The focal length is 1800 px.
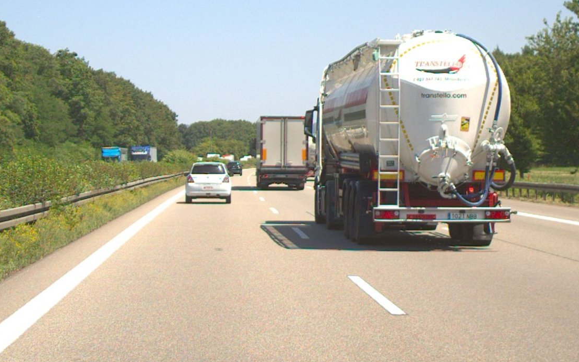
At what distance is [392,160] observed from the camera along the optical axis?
31.8 meters

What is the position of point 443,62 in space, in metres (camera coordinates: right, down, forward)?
(2.53, -1.93, 29.55)

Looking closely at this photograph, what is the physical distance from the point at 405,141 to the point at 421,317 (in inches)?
496

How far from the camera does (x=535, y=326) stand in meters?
16.8

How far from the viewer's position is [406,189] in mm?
29508

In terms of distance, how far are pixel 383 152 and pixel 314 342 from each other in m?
16.5

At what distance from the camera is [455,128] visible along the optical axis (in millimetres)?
29539

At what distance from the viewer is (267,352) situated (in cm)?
1427

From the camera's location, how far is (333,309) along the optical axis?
18373 millimetres

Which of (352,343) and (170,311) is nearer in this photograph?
(352,343)

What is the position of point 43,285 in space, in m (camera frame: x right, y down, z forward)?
(-2.89, 1.22, 21.02)

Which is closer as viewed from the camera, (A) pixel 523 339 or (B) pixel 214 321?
(A) pixel 523 339

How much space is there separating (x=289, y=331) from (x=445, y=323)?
1.71 m

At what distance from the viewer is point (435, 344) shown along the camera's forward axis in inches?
586

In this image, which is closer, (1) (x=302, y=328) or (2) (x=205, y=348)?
(2) (x=205, y=348)

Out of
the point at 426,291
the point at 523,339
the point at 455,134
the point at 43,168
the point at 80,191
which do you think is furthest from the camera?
the point at 80,191

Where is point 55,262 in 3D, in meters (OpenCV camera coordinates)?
(-3.39, 1.17, 26.01)

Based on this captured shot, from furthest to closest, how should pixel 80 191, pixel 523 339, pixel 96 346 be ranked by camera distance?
pixel 80 191, pixel 523 339, pixel 96 346

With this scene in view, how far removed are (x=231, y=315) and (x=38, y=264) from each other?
828cm

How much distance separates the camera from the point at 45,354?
13935mm

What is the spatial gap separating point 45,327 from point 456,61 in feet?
48.1

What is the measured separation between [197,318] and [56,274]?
20.9 feet

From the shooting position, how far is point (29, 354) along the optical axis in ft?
45.5
